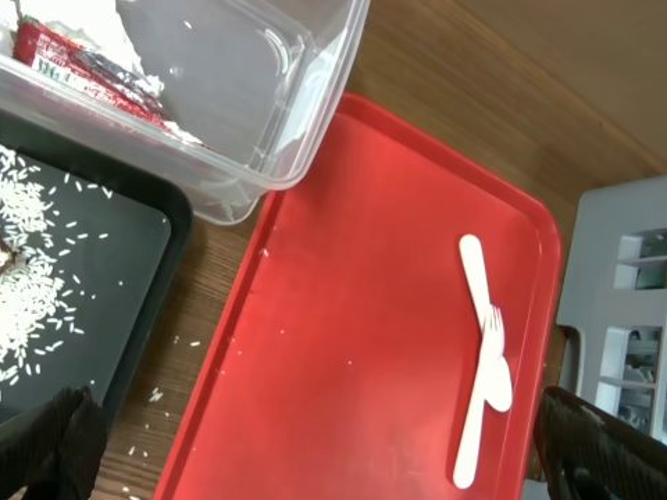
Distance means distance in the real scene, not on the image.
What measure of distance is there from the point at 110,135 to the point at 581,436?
10.25 inches

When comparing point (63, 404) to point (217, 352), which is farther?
point (217, 352)

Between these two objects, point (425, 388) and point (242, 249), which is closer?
point (242, 249)

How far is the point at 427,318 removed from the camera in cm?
39.5

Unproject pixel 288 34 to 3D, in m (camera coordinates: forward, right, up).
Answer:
(0.379, -0.038, 0.182)

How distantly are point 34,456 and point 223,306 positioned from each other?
25.8 cm

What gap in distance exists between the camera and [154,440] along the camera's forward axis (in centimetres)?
29.4

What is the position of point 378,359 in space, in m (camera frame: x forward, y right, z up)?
(0.370, 0.037, -0.089)

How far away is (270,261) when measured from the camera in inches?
13.56

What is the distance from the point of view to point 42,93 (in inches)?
8.61

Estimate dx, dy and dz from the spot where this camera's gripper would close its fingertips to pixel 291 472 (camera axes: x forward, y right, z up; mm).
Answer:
(231, -27, -129)

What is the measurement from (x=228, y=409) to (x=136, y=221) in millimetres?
146

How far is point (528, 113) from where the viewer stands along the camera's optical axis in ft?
1.628

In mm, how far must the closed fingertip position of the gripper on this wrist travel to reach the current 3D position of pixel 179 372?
241

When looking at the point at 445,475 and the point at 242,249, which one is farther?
the point at 445,475

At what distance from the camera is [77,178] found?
0.297 metres

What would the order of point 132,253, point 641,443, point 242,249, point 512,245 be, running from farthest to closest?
point 512,245, point 242,249, point 132,253, point 641,443

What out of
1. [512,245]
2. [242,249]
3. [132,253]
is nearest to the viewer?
[132,253]

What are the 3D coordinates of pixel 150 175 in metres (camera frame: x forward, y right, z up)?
(0.280, -0.115, 0.047)

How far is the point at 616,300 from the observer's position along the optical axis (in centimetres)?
42.1

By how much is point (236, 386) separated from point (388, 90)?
291 millimetres

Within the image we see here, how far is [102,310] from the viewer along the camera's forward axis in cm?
29.2

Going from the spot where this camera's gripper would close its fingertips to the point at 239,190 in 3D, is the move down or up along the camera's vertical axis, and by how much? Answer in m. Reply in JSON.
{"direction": "up", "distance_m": 0.071}

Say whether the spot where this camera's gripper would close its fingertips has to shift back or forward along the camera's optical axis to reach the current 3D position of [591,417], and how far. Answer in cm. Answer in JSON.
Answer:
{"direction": "back", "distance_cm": 1.7}

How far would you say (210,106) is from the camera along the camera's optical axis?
0.344m

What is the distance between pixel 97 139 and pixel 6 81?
0.052m

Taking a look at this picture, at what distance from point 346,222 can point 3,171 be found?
9.58 inches
